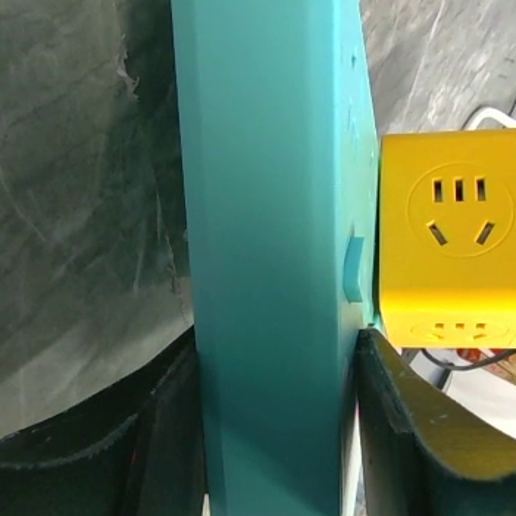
**Question:** Looking through the camera, which side of the yellow cube socket at (482, 241) does the teal block at (280, 147) not sit on, right or left?
**Answer:** Right.

**Question:** Which side edge of the image does the yellow cube socket at (482, 241) fail to be nearer to than the teal block at (280, 147), left or right?
**Answer:** Left.

**Question:** Would the teal block at (280, 147) need a longer hook than the yellow cube socket at (482, 241) to pull it in to the camera?
**Answer:** No.

**Question:** Would the yellow cube socket at (482, 241) need a longer hook than the teal block at (280, 147) to pull it in to the camera?
**Answer:** Yes.

**Question:** Ranking the objects by how close they appear to the image's bottom edge, closest first, does the teal block at (280, 147) rank above the yellow cube socket at (482, 241)?
**Answer:** No.

